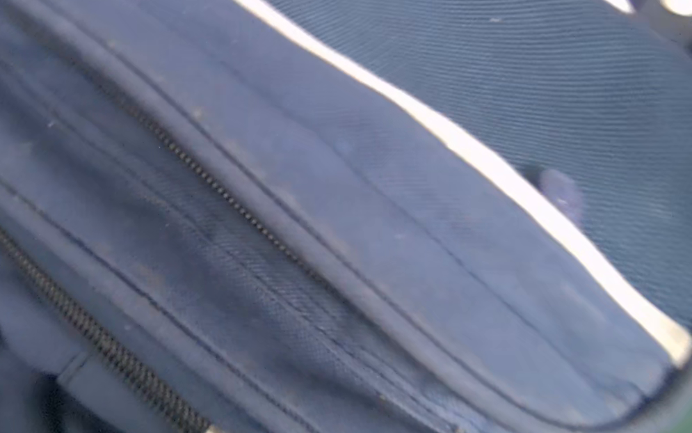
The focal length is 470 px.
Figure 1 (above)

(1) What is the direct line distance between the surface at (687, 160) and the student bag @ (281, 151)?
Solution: About 4.9 inches.
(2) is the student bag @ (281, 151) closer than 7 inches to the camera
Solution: Yep.
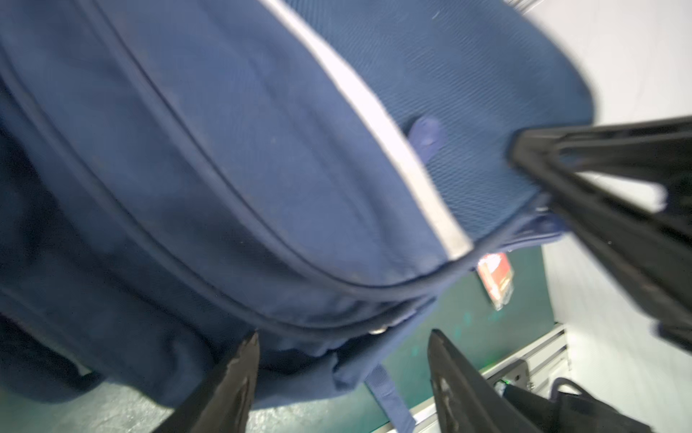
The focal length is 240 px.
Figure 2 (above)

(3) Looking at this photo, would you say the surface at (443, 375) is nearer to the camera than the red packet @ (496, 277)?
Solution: Yep.
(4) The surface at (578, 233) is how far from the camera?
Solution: About 3.8 inches.
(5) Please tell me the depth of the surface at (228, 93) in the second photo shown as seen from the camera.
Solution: About 3.3 inches.
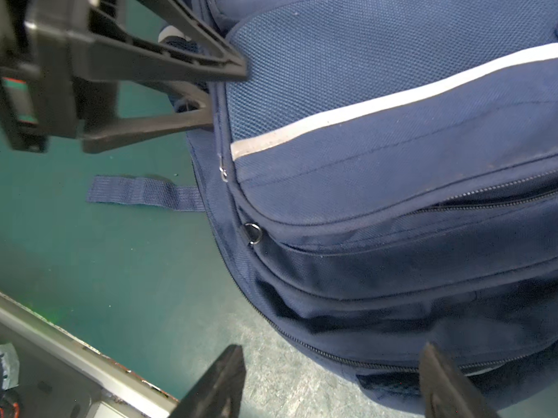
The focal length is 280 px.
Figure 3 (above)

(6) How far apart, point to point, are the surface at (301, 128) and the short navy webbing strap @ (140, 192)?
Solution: About 8.4 inches.
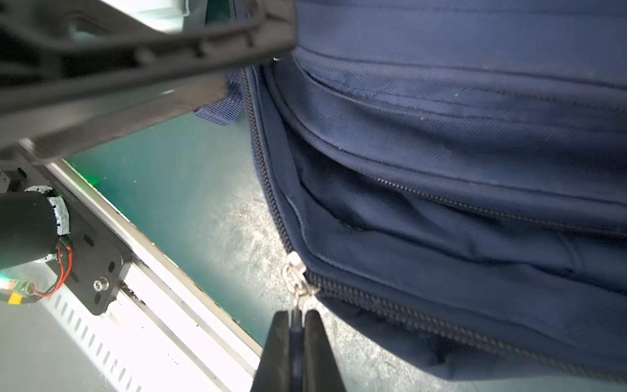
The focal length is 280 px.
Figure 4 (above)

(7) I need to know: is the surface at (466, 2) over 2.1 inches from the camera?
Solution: Yep.
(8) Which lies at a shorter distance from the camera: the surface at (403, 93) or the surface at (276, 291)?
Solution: The surface at (403, 93).
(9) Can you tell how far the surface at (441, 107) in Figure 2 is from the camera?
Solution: About 4.3 inches.
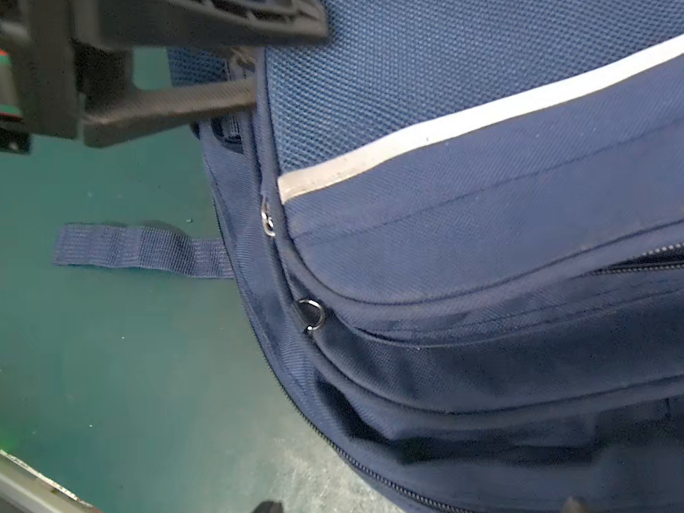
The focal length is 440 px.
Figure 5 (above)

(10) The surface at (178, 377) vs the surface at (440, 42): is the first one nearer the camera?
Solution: Nope.
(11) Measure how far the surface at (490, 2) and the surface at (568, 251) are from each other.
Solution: About 3.5 inches.
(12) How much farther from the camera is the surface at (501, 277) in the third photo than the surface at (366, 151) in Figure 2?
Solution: 1.9 inches.
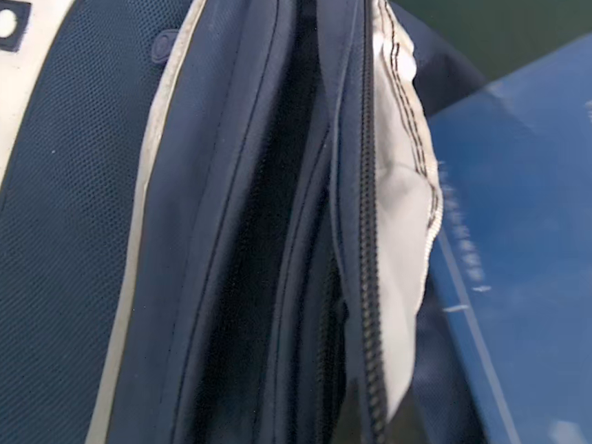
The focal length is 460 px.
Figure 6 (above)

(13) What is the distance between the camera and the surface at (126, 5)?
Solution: About 7.7 inches.
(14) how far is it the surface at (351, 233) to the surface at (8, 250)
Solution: About 6.4 inches.
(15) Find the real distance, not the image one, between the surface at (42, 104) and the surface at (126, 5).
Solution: About 2.0 inches.
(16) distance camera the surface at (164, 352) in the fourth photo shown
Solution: About 10.0 inches.
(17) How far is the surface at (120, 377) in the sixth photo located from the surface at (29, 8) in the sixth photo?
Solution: About 6.4 inches.
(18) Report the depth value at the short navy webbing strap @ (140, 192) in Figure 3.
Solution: About 11.9 inches.
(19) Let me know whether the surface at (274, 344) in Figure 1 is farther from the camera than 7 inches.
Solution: Nope.
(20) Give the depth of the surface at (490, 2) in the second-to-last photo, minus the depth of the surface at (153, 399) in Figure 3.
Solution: -4.1 inches.
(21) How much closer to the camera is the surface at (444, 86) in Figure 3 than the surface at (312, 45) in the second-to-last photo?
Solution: 1.3 inches.
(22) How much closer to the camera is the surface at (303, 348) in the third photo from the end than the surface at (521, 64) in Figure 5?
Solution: 2.3 inches.
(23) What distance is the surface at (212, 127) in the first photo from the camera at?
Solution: About 3.5 inches.
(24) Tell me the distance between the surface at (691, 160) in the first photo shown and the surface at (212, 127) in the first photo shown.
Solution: About 5.5 inches.
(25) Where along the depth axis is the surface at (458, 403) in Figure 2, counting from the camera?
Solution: About 2.9 inches.
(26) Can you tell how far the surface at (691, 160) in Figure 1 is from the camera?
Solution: About 6.5 inches.
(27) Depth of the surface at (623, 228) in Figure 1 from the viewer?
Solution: About 5.6 inches.
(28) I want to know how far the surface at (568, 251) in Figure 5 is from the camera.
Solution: About 5.0 inches.
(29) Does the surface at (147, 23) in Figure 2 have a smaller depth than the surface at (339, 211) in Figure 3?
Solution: Yep.
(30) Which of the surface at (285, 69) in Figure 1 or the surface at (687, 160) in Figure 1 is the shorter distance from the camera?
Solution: The surface at (285, 69) in Figure 1.
